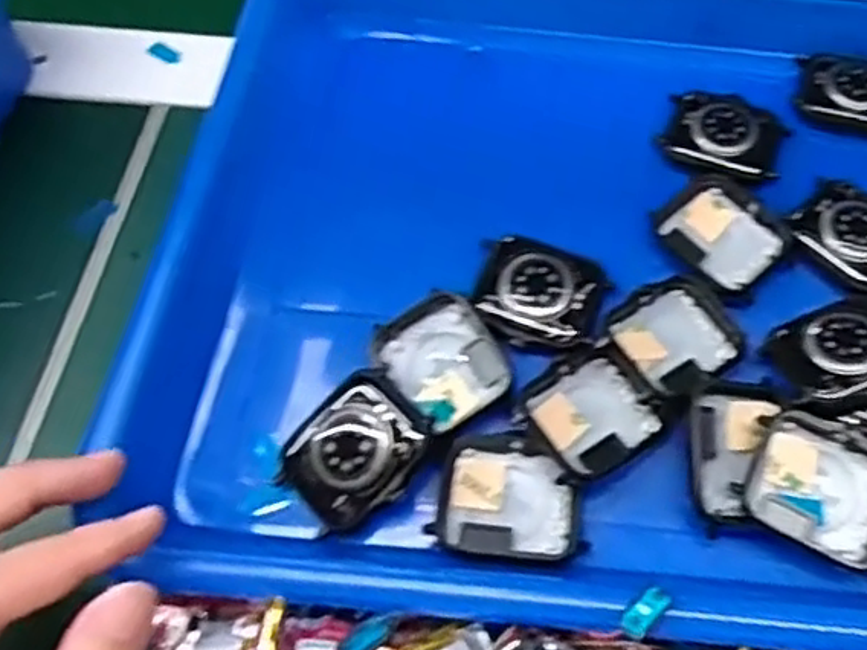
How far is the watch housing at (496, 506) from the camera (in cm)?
26.6
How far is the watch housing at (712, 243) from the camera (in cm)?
31.3
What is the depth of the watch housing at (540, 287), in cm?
29.9
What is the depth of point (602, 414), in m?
0.27
